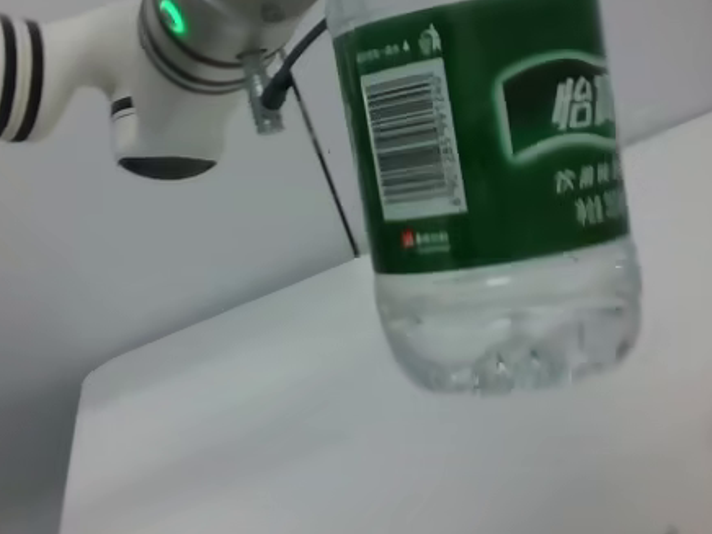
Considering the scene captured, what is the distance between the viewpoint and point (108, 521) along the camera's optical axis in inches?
22.26

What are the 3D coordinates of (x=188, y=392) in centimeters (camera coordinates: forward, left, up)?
(68.6, 11.5, -8.6)

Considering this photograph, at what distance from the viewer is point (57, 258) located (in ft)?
2.498

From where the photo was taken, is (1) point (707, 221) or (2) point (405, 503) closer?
(2) point (405, 503)

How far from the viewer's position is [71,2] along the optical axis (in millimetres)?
715

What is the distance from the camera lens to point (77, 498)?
0.602 m

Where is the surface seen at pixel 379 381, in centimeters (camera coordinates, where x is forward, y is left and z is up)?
(60.5, -1.4, -7.0)

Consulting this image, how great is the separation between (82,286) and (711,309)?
46.6 cm

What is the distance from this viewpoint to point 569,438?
0.487 metres

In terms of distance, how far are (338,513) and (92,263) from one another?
35.9cm

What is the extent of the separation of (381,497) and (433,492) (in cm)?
2.8

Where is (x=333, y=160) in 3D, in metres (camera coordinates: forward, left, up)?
(0.808, 0.018, 0.087)

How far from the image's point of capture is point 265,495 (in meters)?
0.533

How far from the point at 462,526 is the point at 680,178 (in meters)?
0.384

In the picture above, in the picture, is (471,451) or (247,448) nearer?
(471,451)

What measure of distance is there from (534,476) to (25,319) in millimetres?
455

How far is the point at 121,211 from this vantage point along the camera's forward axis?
764 mm

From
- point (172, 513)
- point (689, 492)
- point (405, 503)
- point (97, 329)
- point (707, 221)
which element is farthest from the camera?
point (97, 329)

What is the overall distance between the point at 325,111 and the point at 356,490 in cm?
37.2

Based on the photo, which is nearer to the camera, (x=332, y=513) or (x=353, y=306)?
(x=332, y=513)

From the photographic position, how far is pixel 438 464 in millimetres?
505

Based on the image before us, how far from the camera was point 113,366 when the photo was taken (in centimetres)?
77.7

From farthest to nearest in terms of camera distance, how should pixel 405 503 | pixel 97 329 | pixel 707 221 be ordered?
pixel 97 329
pixel 707 221
pixel 405 503
